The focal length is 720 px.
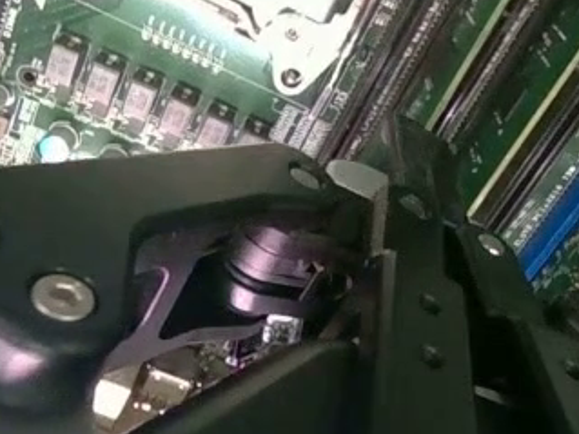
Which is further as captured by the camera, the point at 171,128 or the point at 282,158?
the point at 171,128

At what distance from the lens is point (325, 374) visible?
8.4 centimetres

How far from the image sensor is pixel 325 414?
7.8 centimetres

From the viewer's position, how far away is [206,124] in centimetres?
19.7

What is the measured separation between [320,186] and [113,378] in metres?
0.12

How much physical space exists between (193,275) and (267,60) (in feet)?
0.29

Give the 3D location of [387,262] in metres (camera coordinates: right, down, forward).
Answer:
(0.014, 0.006, 0.101)

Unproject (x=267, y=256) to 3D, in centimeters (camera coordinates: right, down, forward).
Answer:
(-0.3, 0.6, 11.2)

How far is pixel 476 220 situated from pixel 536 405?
11.3 cm

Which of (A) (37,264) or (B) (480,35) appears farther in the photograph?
(B) (480,35)

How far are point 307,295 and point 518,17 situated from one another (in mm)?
97

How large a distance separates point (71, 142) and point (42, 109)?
0.46 inches

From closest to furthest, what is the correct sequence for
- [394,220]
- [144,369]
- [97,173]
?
1. [97,173]
2. [394,220]
3. [144,369]

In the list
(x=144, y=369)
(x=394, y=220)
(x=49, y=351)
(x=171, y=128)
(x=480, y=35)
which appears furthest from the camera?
(x=144, y=369)

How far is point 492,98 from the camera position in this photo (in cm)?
18.3

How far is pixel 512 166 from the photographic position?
0.19 metres

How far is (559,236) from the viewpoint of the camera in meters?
0.20

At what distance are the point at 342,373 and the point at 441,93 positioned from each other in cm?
11.4

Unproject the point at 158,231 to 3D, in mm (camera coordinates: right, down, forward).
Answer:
(-16, 2, 91)

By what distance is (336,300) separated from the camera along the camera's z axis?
119 millimetres

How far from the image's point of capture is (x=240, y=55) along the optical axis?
0.19 meters

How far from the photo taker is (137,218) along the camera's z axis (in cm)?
8.9

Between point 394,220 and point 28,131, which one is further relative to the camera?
point 28,131
